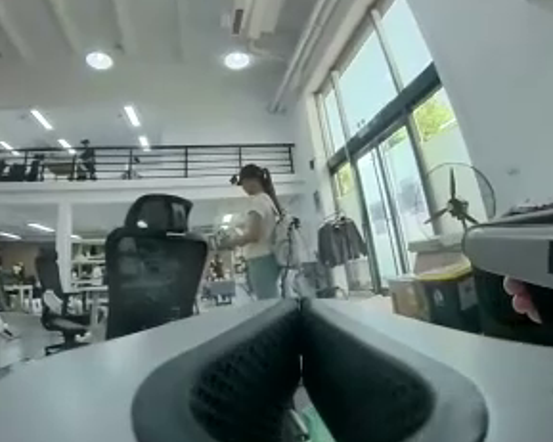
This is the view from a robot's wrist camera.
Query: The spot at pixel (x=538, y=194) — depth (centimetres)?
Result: 205.2
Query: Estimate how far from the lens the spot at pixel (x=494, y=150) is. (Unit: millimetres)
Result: 2454
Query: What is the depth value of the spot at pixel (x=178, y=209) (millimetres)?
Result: 1297
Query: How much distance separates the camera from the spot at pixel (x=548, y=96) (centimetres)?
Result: 179.2
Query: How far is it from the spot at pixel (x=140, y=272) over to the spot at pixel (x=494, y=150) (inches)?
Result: 126.7
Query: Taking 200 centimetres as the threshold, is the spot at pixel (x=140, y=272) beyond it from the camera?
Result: No
